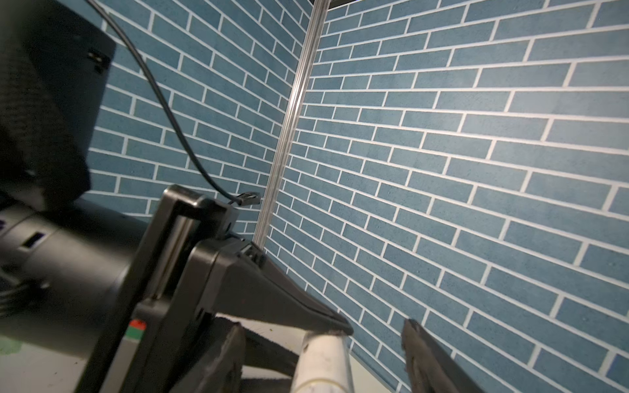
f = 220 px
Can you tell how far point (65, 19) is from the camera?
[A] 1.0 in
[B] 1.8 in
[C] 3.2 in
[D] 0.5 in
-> [C]
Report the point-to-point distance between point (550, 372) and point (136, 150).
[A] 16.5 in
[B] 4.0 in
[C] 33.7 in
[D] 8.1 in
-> [C]
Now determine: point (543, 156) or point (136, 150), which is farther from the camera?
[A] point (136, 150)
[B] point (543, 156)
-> [A]
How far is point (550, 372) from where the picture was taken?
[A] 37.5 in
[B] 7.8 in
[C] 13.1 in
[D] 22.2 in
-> [C]
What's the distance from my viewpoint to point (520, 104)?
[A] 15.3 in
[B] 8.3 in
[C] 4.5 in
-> [A]
